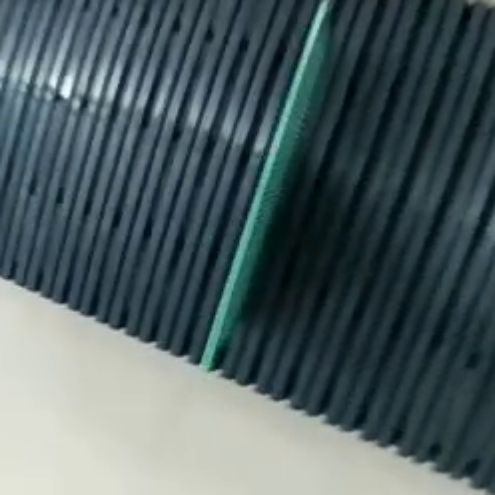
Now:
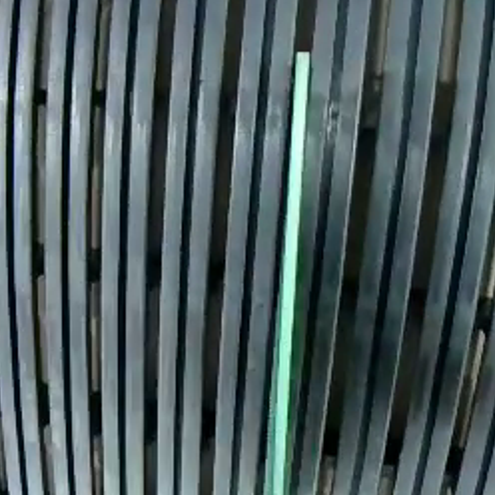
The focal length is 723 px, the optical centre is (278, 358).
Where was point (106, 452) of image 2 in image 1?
[149, 250]
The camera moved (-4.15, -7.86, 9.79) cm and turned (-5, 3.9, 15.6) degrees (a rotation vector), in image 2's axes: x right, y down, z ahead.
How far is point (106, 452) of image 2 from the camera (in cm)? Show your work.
Same point in image 1: (149, 250)
Lens distortion: small
With the camera's turn undone = (149, 250) rotated by (5, -3.9, -15.6) degrees = (62, 230)
Disparity in y = 230 - 452 = -222 px
Pixels from centre = 230 - 358 = -128 px
Depth = (focal length · move down - pixels from centre · move ahead) / disparity = (723 · (-7.86) - (-128) · 9.79) / (-222) = (-5682.78 - (-1253.12)) / (-222) = -4429.66 / (-222) = 20.0 cm
